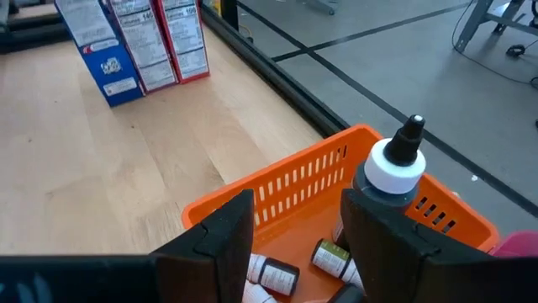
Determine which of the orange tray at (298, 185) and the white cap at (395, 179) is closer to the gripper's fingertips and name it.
The white cap.

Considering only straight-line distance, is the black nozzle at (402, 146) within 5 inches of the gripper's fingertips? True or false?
True.

